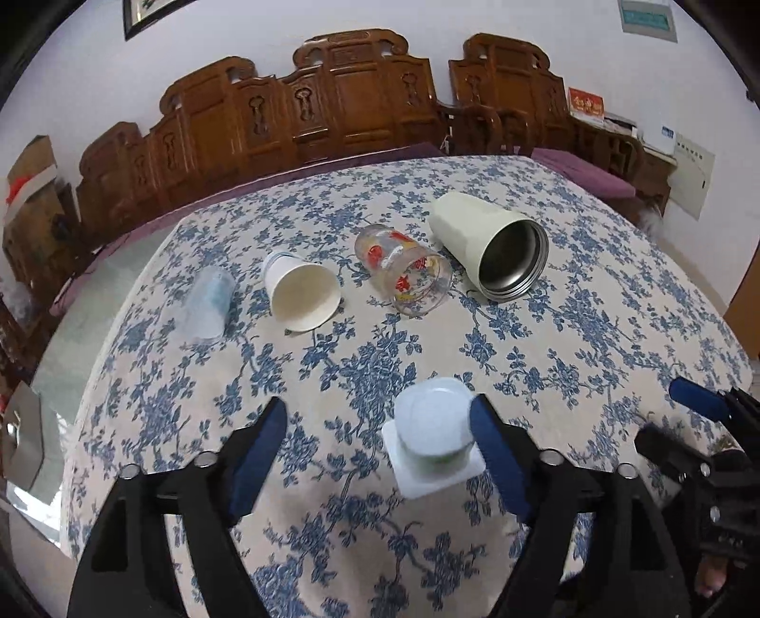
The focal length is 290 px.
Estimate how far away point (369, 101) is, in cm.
103.9
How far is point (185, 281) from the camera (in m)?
0.394
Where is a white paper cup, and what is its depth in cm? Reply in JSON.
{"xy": [304, 290], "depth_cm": 26.9}
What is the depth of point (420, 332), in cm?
27.2
